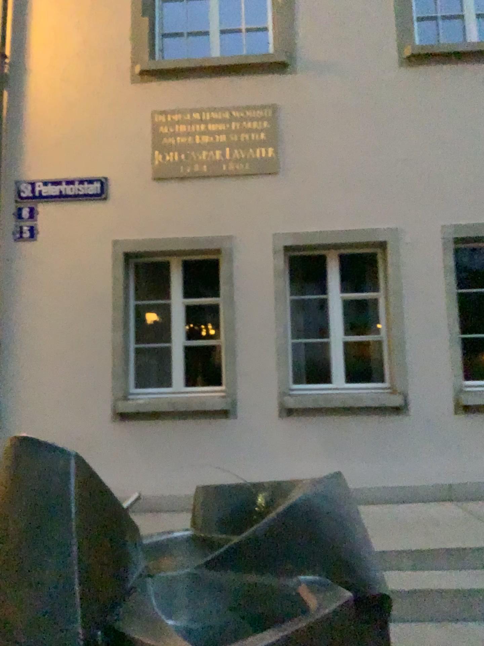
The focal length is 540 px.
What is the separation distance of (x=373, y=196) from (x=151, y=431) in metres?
2.83

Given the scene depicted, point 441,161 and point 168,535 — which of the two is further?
point 441,161

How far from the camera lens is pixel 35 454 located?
1.38 metres

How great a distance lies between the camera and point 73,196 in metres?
4.98

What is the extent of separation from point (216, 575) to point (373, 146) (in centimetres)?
424

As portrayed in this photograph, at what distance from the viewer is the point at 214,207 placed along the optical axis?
16.0ft

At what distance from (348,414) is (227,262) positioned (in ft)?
5.51

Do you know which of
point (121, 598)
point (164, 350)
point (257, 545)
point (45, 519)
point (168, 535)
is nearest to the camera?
point (45, 519)

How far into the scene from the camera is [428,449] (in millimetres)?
4477

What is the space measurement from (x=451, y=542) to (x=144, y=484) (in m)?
2.46

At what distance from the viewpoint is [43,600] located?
4.01 feet

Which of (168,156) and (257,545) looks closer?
(257,545)

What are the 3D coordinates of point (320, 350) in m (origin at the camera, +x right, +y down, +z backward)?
(0.71, 0.31, -4.84)

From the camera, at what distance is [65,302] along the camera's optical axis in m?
4.84

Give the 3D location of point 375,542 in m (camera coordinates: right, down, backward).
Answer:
(0.83, 1.39, -3.31)

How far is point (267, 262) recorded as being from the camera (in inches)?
188

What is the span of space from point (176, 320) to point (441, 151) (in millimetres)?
2827

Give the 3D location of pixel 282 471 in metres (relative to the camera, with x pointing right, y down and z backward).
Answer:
(0.35, 1.31, -4.54)

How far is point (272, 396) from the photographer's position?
4613 mm

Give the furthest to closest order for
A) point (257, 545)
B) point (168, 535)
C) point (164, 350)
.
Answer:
point (164, 350) → point (168, 535) → point (257, 545)

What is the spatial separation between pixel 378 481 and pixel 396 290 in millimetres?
1619

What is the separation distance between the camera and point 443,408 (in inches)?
178

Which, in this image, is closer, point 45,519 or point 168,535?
point 45,519
